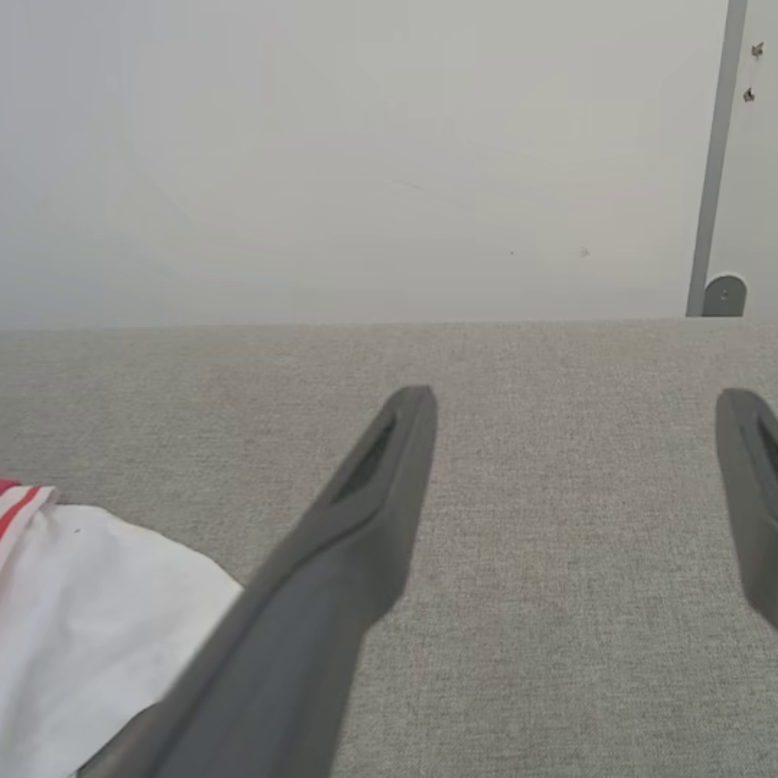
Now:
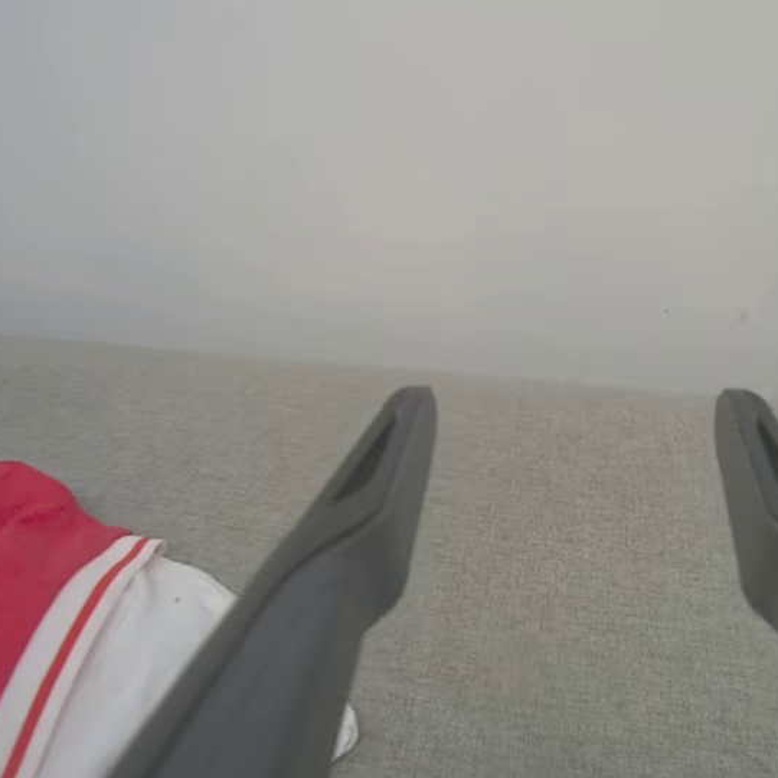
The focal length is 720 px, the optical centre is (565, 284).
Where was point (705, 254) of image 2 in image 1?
[540, 195]
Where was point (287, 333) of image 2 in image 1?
[132, 311]
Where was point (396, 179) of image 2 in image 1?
[226, 143]
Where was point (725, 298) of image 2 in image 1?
[564, 236]
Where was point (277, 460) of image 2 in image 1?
[103, 414]
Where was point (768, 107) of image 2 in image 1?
[581, 49]
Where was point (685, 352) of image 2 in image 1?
[533, 291]
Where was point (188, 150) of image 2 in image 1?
out of view
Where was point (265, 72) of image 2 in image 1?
[73, 42]
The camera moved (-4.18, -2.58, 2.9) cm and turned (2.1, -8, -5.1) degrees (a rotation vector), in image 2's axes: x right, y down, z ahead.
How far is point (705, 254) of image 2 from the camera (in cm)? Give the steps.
Same point in image 1: (540, 195)
Lens distortion: small
With the camera's turn undone = (540, 195) rotated by (-2.1, 8, 5.1) degrees = (647, 224)
Disparity in x = 647 - 705 = -58 px
Pixels from centre = 647 - 565 = 82 px
Depth = (focal length * move right - pixels from centre * move ahead) / disparity = (720 * (-4.18) - 82 * 2.9) / (-58) = (-3009.6 - 237.8) / (-58) = -3247.4 / (-58) = 56.0 cm
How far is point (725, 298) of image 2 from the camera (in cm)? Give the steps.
Same point in image 1: (564, 236)
Lens distortion: small
With the camera's turn undone = (564, 236) rotated by (-2.1, 8, 5.1) degrees = (668, 267)
Disparity in x = 668 - 725 = -57 px
Pixels from centre = 668 - 565 = 103 px
Depth = (focal length * move right - pixels from centre * move ahead) / disparity = (720 * (-4.18) - 103 * 2.9) / (-57) = (-3009.6 - 298.7) / (-57) = -3308.3 / (-57) = 58.0 cm
